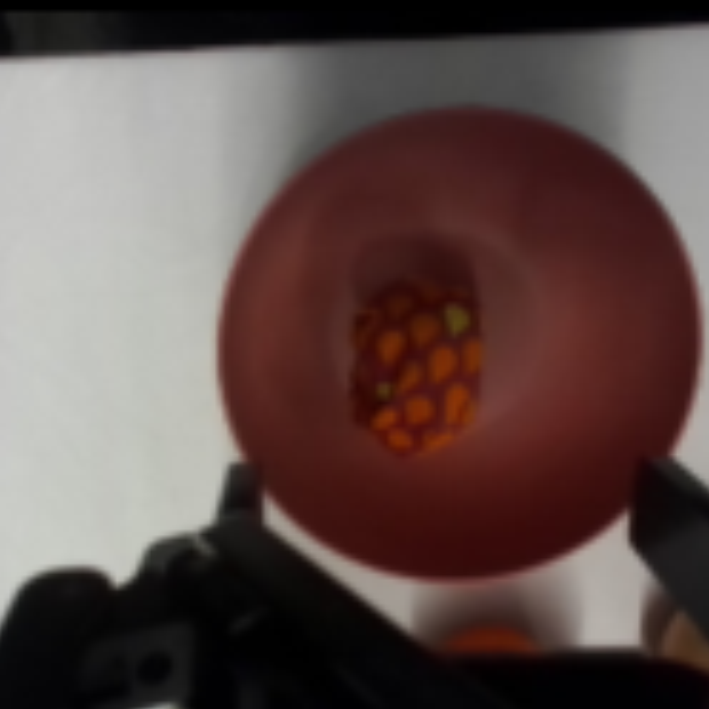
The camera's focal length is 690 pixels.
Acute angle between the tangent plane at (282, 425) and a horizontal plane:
63 degrees
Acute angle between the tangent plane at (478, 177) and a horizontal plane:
60 degrees
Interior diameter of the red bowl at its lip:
165 millimetres
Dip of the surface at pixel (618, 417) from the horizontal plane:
62 degrees
